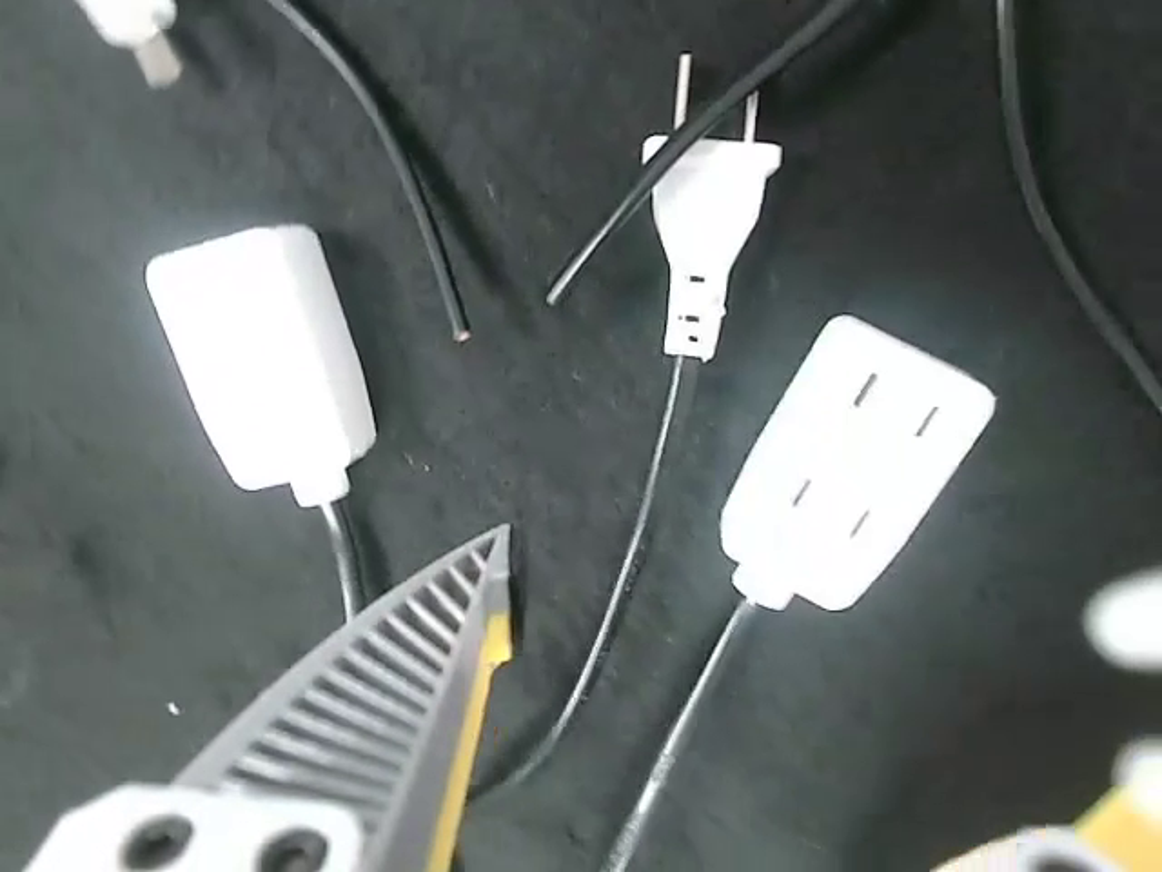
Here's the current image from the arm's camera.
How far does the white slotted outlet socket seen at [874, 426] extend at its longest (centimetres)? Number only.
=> 5.7
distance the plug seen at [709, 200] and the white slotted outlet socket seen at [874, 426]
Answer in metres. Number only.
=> 0.050
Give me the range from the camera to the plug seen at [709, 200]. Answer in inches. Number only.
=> 5.9
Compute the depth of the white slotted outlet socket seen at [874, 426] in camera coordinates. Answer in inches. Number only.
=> 5.8
